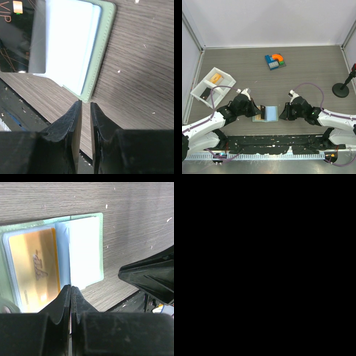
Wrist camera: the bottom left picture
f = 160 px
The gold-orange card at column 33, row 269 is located 45 millimetres from the end effector's fingertips.
